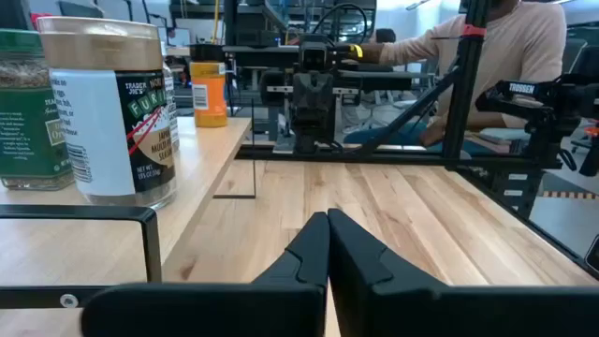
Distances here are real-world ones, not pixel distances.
How far off is the spot at <261, 49> from the spot at <347, 250>?
~1220 mm
Estimate how far from the lens the spot at <510, 155> is.
Approximately 814 mm.
Depth check: which is nearer the camera, the spot at <153, 268> or the spot at <348, 202>?
The spot at <153, 268> sits closer.
The spot at <347, 250> vs the spot at <536, 101>, which is nearer the lens?
The spot at <347, 250> is closer to the camera.
Depth of the spot at <261, 49> from the viewer?
Somewhere near 1176 mm.
The spot at <512, 305> — depth?
Close to 35 mm.
What is the Euclidean distance between the spot at <510, 155> and the spot at <153, 268>?
~927 mm
